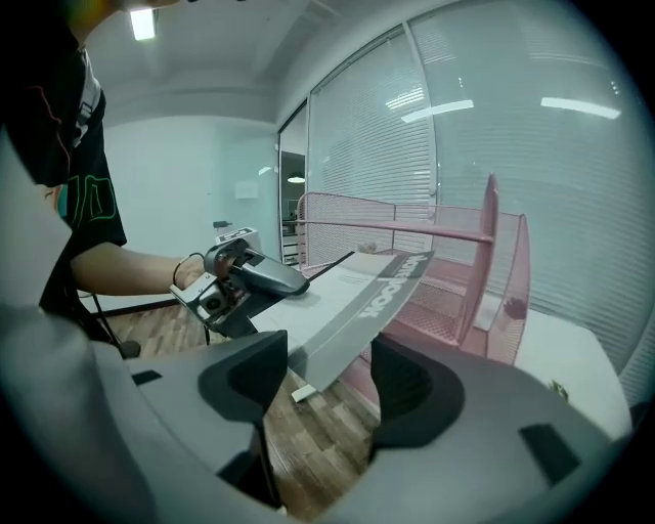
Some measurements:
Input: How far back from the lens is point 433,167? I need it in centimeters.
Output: around 53.3 cm
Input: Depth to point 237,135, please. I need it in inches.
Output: around 60.8 in
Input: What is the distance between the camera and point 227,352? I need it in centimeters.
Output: around 5.4 cm
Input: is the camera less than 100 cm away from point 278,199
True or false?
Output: false
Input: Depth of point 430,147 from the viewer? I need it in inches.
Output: around 20.4 in
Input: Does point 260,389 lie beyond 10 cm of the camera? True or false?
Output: false
